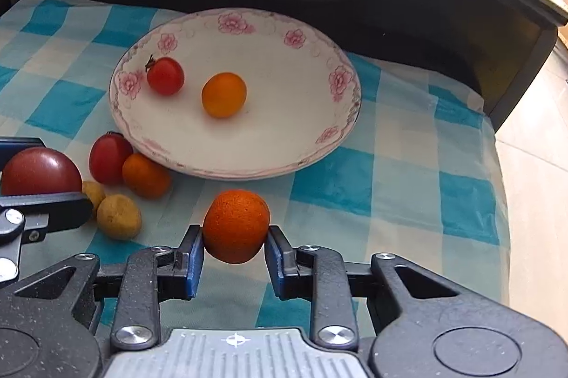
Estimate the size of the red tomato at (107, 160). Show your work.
Actual size: about 3.5 cm
Opposite edges: (100, 182), (118, 133)
Size in the image = sqrt((118 - 100)^2 + (182 - 133)^2) = 52 px
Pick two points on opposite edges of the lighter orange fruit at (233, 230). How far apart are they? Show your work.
Actual size: about 3.1 cm
Opposite edges: (222, 261), (249, 191)
Size in the image = sqrt((249 - 222)^2 + (261 - 191)^2) = 75 px
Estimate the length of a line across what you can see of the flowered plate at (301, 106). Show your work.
Actual size: about 17.9 cm
Opposite edges: (109, 94), (360, 94)
Size in the image = 360 - 109 = 251 px
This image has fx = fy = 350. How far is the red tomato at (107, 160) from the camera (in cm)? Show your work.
Distance = focal length * actual size / size in the image = 350 * 3.5 / 52 = 23.6 cm
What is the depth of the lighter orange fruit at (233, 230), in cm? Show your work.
Distance = focal length * actual size / size in the image = 350 * 3.1 / 75 = 14.5 cm
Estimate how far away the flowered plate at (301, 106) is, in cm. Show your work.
Distance = focal length * actual size / size in the image = 350 * 17.9 / 251 = 25.0 cm
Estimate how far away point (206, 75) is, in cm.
28.1
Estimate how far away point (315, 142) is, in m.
0.227
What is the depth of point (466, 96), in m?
0.288
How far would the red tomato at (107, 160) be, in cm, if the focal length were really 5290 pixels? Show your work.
Distance = focal length * actual size / size in the image = 5290 * 3.5 / 52 = 356.1 cm
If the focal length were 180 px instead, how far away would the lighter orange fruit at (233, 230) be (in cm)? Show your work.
Distance = focal length * actual size / size in the image = 180 * 3.1 / 75 = 7.4 cm
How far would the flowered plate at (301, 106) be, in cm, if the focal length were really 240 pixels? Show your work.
Distance = focal length * actual size / size in the image = 240 * 17.9 / 251 = 17.1 cm
